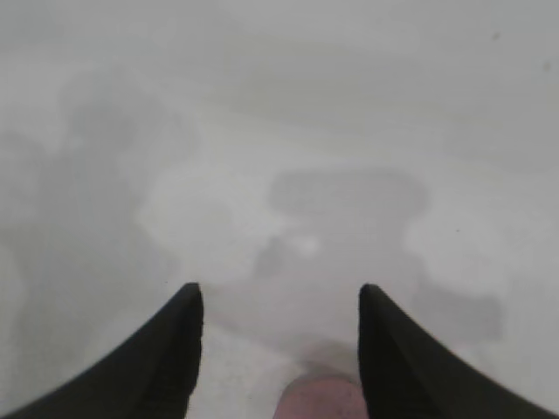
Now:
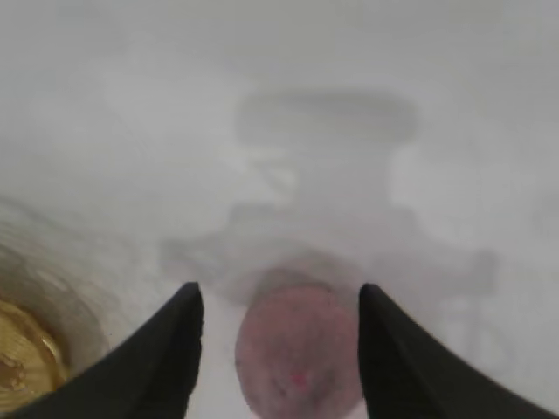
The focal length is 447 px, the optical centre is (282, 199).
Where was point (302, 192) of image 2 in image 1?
[326, 290]
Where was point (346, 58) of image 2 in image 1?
[353, 175]
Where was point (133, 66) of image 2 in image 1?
[177, 193]
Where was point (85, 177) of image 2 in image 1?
[136, 289]
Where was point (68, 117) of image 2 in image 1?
[123, 238]
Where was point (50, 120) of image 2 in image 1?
[108, 242]
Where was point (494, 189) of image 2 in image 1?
[497, 279]
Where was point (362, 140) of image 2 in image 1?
[374, 242]
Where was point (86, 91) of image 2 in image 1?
[138, 216]
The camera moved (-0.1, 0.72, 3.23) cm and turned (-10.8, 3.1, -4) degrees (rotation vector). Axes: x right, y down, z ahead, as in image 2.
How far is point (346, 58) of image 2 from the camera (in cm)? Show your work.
Match in image 1: (353, 175)
Lens distortion: small
Corrected for the turn = (353, 175) rotated by (10.8, -3.1, 4) degrees = (334, 93)
Shift in y = 93 − 58 = 35 px
Pixels from centre = 93 − 199 = -106 px
Depth = (focal length × move down − pixels from centre × move ahead) ÷ shift = (447 × 0.72 − (-106) × 3.23) ÷ 35 = (321.84 − (-342.38)) ÷ 35 = 664.22 ÷ 35 = 19.0 cm
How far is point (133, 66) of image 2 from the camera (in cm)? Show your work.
Match in image 1: (177, 193)
Lens distortion: small
Corrected for the turn = (177, 193) rotated by (10.8, -3.1, 4) degrees = (152, 98)
Shift in y = 98 − 66 = 32 px
Pixels from centre = 98 − 199 = -101 px
Depth = (focal length × move down − pixels from centre × move ahead) ÷ shift = (447 × 0.72 − (-101) × 3.23) ÷ 32 = (321.84 − (-326.23)) ÷ 32 = 648.07 ÷ 32 = 20.3 cm
